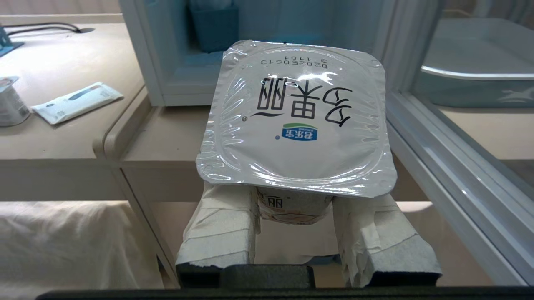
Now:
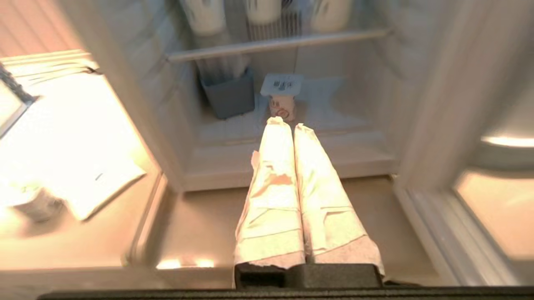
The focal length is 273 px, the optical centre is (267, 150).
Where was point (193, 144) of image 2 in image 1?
[175, 63]
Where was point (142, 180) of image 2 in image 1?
[120, 101]
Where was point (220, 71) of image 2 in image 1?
[208, 3]
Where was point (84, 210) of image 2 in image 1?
[56, 116]
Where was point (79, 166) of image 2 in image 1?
[55, 91]
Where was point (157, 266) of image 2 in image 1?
[126, 159]
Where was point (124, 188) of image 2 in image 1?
[100, 105]
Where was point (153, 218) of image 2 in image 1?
[127, 119]
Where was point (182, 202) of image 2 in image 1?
[160, 116]
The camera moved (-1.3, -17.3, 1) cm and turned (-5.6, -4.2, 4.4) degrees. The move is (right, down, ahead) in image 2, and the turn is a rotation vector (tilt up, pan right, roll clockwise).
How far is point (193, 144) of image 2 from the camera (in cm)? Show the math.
Match in image 1: (175, 63)
Lens distortion: small
Without the rotation = (175, 63) rotated by (5.6, 4.2, -4.4) degrees = (187, 42)
Parallax in y = 42 - 144 = -102 px
Pixels from centre = 42 - 150 = -108 px
Depth = (focal length · move down - pixels from centre · move ahead) / parallax = (273 · (-17.3) - (-108) · 1) / (-102) = (-4722.9 - (-108)) / (-102) = -4614.9 / (-102) = 45.2 cm
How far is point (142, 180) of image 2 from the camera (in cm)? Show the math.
Match in image 1: (120, 101)
Lens distortion: small
Without the rotation = (120, 101) rotated by (5.6, 4.2, -4.4) degrees = (138, 86)
Parallax in y = 86 - 180 = -94 px
Pixels from centre = 86 - 150 = -64 px
Depth = (focal length · move down - pixels from centre · move ahead) / parallax = (273 · (-17.3) - (-64) · 1) / (-94) = (-4722.9 - (-64)) / (-94) = -4658.9 / (-94) = 49.6 cm
